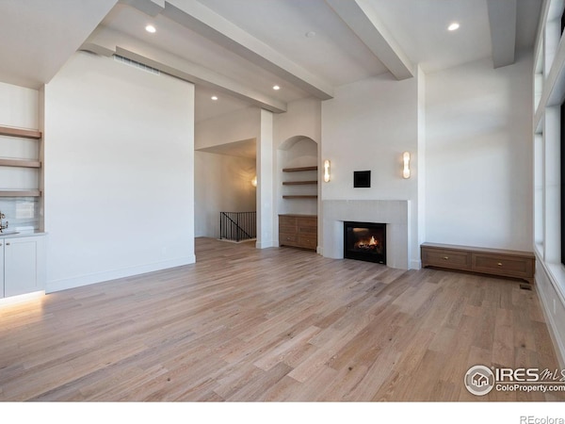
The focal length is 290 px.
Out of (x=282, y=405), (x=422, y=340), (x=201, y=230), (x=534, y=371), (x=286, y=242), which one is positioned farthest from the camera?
(x=201, y=230)

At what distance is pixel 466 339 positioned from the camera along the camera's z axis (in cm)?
271

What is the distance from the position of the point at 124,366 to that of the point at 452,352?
271cm

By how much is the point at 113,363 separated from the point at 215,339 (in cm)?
84

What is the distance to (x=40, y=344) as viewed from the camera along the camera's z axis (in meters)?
2.61

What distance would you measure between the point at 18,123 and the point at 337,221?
5748 millimetres

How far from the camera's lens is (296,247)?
773 centimetres

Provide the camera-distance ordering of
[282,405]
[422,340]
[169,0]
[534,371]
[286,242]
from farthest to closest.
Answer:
[286,242]
[169,0]
[422,340]
[534,371]
[282,405]

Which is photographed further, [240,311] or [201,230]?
[201,230]

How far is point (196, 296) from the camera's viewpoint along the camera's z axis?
3.90m

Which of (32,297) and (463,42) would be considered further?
(463,42)

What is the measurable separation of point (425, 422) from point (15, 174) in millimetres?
5508

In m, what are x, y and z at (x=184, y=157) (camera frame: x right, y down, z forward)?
(-1.99, -1.09, 5.74)

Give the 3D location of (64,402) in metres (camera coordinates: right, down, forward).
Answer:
(-1.42, 1.24, 1.84)

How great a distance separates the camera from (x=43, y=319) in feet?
10.3

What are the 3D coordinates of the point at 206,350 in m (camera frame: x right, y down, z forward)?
(-0.67, 1.22, 2.51)

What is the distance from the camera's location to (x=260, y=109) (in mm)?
7582

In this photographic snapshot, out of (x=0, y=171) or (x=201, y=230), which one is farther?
(x=201, y=230)

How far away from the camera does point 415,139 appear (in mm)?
5477

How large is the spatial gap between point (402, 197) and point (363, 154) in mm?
1236

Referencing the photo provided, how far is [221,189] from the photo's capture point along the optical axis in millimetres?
10774

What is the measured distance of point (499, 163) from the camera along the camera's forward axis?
5041 millimetres

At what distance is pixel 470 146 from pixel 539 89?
1.21 metres
